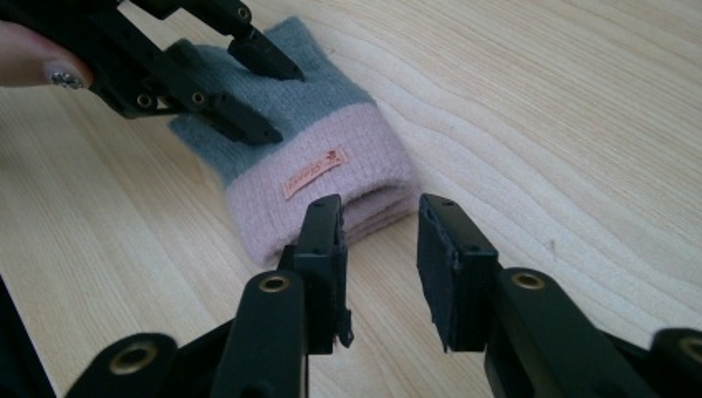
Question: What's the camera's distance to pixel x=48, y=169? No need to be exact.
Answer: 0.23 metres.

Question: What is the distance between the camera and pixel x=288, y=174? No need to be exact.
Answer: 0.17 metres.

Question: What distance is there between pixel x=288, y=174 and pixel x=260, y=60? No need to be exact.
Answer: 0.07 metres.

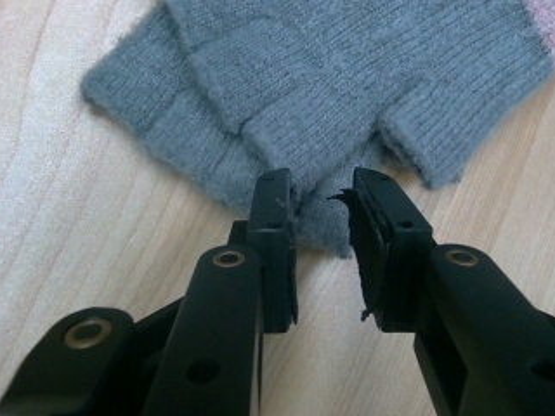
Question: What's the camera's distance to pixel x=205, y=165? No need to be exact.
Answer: 0.11 metres.

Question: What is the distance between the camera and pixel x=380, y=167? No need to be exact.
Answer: 0.11 metres.

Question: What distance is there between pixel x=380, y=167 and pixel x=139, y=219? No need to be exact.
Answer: 0.07 metres.

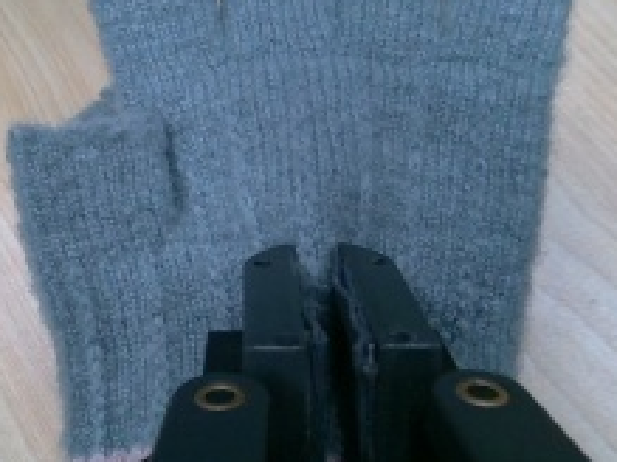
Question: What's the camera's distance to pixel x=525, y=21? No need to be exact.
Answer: 0.13 metres.

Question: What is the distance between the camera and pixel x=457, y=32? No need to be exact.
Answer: 0.13 metres.

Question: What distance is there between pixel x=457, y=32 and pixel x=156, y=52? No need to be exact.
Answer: 0.06 metres.

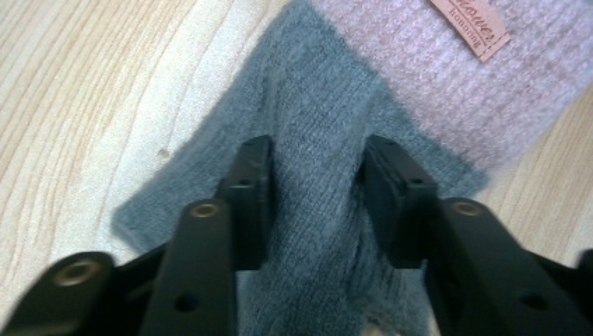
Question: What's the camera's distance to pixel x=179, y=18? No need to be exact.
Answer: 0.12 metres.

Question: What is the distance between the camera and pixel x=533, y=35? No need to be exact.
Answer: 0.09 metres.

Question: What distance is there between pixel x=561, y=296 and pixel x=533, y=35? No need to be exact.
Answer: 0.08 metres.

